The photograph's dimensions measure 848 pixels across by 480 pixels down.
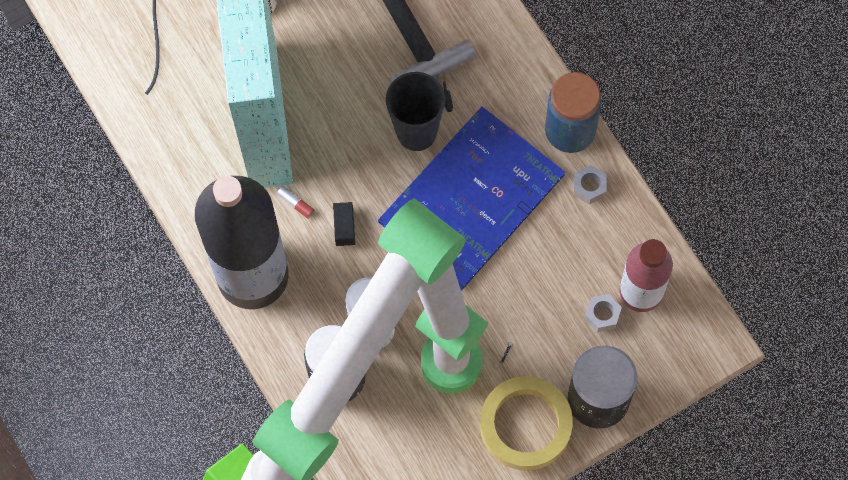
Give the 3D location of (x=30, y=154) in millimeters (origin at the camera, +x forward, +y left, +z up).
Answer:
(3270, 613, 133)

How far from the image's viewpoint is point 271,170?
8.289 feet

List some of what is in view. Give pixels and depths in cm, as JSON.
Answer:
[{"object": "book", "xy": [482, 188], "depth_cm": 256.6}, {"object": "nut", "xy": [607, 303], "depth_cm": 251.6}]

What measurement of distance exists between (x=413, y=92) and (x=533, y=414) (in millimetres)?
417

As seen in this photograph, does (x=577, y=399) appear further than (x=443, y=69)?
No

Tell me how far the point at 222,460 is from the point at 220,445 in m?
1.024

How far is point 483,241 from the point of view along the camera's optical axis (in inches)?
100.19

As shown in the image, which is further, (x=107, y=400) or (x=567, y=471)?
(x=107, y=400)

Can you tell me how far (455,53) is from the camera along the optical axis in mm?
2606

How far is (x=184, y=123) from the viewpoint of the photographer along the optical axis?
2.609 m

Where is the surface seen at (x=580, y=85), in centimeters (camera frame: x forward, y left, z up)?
(249.0, -18.6, 18.3)

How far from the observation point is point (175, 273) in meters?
3.207

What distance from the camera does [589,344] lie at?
8.250ft

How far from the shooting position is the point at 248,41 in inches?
91.81

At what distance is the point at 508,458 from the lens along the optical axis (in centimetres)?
244.8

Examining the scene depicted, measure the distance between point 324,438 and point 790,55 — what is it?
1570 millimetres

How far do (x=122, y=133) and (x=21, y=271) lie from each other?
67.6 centimetres

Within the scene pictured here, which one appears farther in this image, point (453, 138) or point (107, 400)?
point (107, 400)
